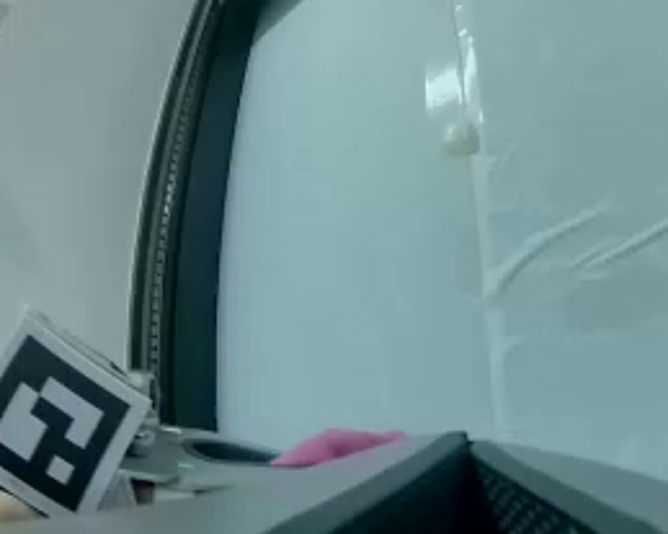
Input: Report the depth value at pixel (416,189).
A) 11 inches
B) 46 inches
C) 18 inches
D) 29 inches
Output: A)
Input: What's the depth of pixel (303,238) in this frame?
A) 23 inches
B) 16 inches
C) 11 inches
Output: B)
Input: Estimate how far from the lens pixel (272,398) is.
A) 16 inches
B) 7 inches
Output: A)
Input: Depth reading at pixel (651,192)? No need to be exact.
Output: 6 inches
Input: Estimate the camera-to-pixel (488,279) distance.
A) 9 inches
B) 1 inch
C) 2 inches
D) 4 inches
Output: A)
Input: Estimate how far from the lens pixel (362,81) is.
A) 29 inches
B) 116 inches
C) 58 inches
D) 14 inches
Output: D)
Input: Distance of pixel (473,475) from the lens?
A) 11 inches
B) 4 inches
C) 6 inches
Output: B)
